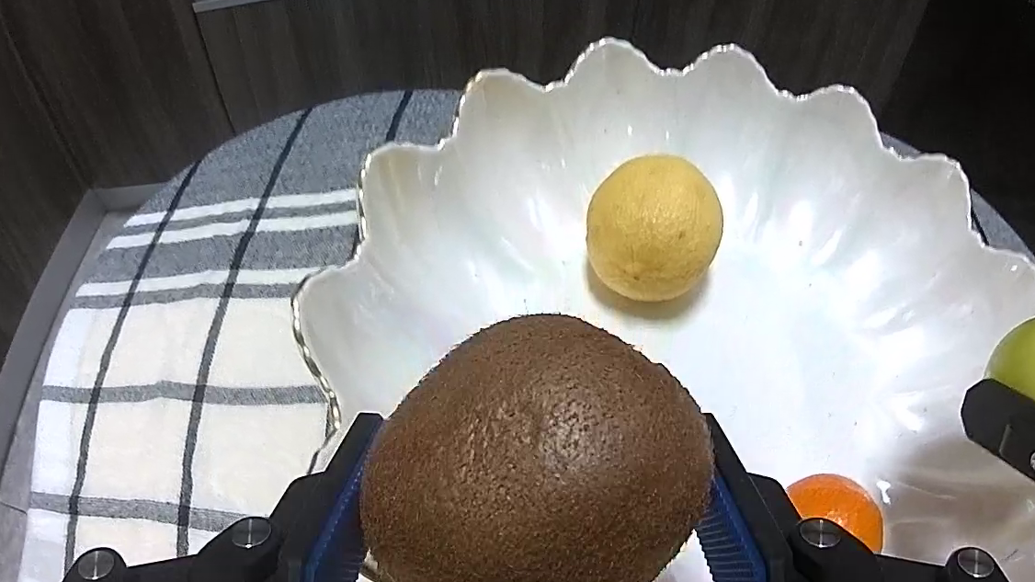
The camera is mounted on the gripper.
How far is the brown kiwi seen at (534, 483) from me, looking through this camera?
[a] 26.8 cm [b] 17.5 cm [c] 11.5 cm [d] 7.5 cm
[d] 7.5 cm
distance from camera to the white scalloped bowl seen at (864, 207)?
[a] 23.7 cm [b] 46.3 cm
[a] 23.7 cm
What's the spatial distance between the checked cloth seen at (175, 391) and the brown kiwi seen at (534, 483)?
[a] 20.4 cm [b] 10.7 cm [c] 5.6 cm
[a] 20.4 cm
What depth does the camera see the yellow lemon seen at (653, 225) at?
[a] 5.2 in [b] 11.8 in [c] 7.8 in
[c] 7.8 in
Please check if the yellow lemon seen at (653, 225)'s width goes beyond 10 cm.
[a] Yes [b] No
[b] No
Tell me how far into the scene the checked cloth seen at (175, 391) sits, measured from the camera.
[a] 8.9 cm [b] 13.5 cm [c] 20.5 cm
[c] 20.5 cm
